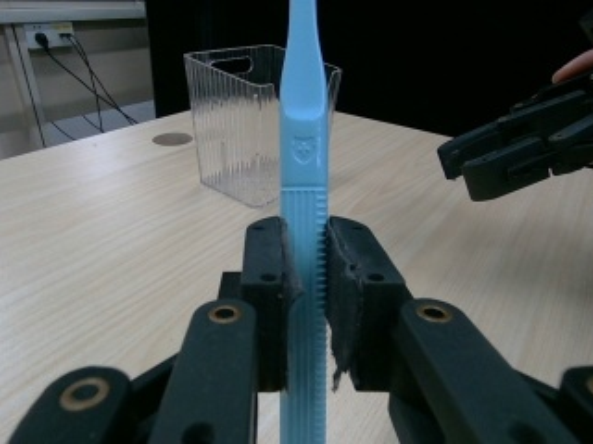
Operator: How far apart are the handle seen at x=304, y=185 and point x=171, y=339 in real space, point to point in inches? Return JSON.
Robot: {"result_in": 6.4}
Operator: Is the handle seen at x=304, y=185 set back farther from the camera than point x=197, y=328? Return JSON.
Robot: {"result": true}
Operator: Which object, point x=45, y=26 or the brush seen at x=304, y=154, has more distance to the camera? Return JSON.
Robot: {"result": "point x=45, y=26"}
